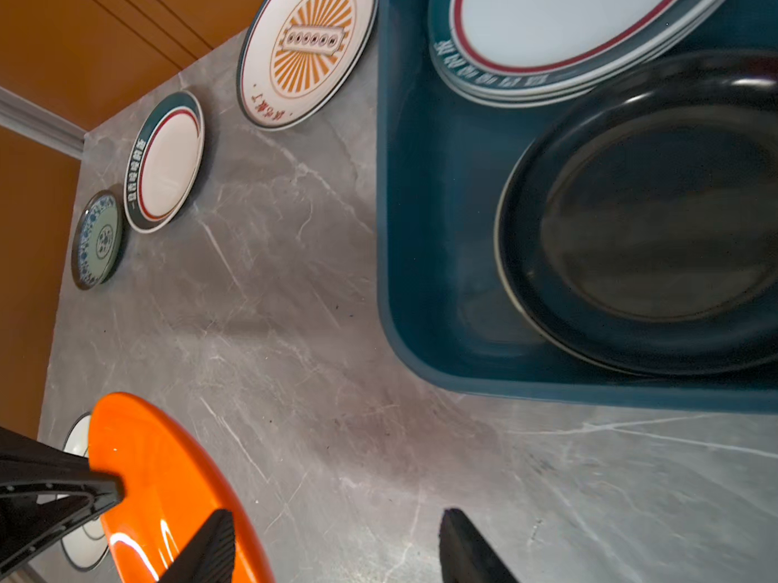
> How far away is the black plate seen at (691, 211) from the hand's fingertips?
About 227 mm.
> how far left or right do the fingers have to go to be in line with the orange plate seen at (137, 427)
Left: 86 mm.
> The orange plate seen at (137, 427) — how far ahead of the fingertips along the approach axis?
About 67 mm.
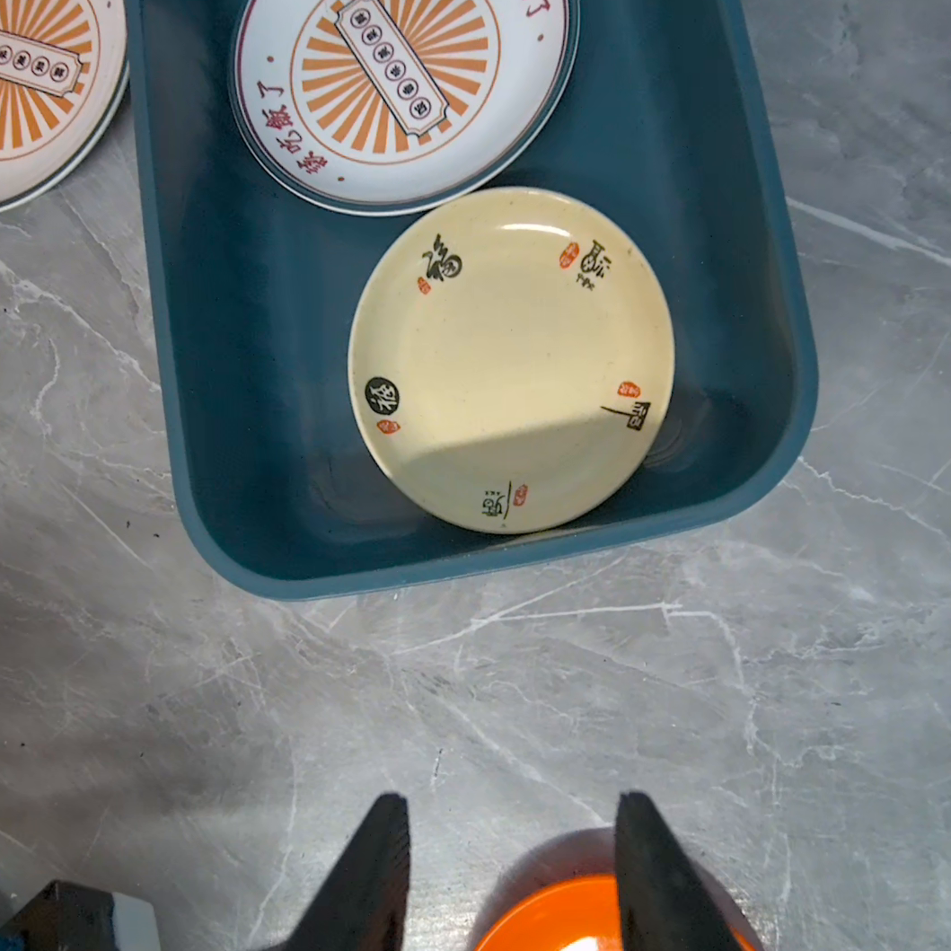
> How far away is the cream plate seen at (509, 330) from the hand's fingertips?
About 231 mm.
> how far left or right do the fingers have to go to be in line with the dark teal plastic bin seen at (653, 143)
Right: 75 mm.
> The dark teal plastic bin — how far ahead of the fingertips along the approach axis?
About 275 mm.
